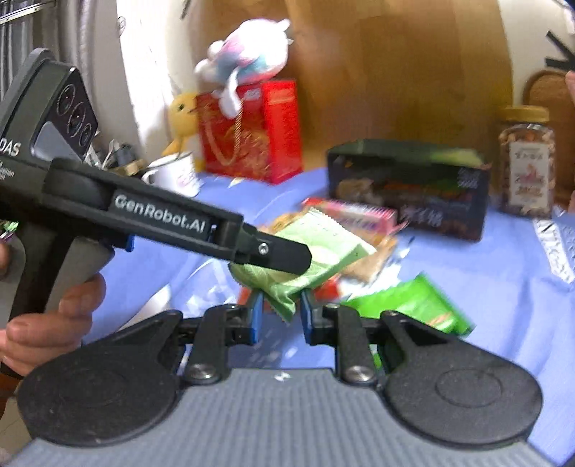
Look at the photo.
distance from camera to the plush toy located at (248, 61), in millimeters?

Roughly 396 mm.

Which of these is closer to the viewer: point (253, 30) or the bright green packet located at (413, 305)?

the bright green packet located at (413, 305)

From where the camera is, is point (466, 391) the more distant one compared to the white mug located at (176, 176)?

nope

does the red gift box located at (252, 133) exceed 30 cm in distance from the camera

yep

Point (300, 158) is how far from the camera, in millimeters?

Its depth is about 545 mm.

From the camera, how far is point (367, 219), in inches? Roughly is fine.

Roughly 11 in from the viewpoint.

